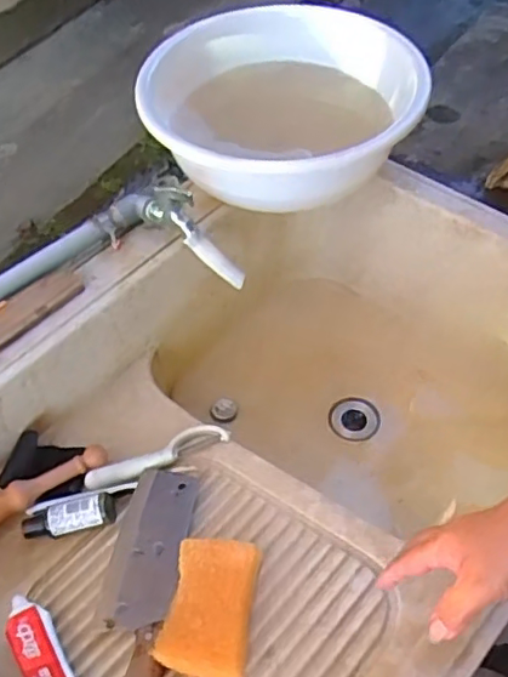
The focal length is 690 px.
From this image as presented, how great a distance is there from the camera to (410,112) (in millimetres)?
770

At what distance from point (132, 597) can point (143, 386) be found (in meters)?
0.286

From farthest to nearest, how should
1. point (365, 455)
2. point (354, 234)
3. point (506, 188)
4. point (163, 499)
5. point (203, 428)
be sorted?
point (506, 188) > point (354, 234) > point (365, 455) > point (203, 428) > point (163, 499)

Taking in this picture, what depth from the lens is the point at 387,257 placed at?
94.9 centimetres

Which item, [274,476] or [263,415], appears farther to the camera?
[263,415]

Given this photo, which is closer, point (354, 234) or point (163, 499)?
point (163, 499)

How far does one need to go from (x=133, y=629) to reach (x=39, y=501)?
19.1cm

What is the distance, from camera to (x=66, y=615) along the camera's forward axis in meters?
0.637

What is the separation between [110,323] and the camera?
79.6cm

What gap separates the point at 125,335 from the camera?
2.700ft

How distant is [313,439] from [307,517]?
0.248 m

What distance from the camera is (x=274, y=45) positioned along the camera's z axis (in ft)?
3.135

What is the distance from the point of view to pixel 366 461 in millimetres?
875

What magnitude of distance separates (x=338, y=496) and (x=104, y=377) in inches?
12.53

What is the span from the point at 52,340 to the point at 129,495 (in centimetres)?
18.4

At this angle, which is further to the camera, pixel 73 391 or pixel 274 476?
pixel 73 391

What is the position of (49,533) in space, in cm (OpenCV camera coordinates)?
(-21.1, 20.0, 69.3)

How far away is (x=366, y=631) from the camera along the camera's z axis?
22.08 inches

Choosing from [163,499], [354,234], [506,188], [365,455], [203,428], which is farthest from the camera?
[506,188]

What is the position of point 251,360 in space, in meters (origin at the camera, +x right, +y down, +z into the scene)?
(-0.004, 0.032, 0.956)

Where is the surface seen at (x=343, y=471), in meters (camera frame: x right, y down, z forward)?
(0.113, 0.168, 0.863)

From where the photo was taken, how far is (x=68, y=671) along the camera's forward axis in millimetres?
577

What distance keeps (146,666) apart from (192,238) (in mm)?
446
